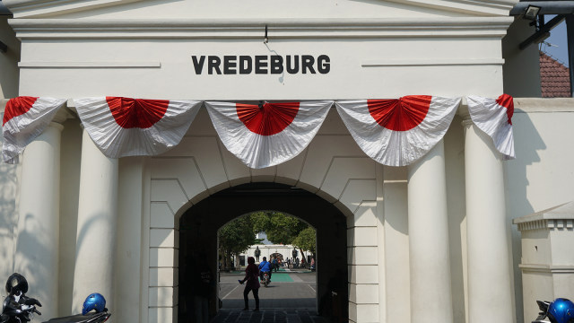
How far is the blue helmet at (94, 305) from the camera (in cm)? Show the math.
Opposite edges: (82, 303), (106, 303)
Real size: about 30.7 cm
Size in pixels = 106 - 82 = 24 px
Focal length: about 620 px
Distance = focal length * real size / size in pixels = 620 * 30.7 / 24 = 793.1 cm
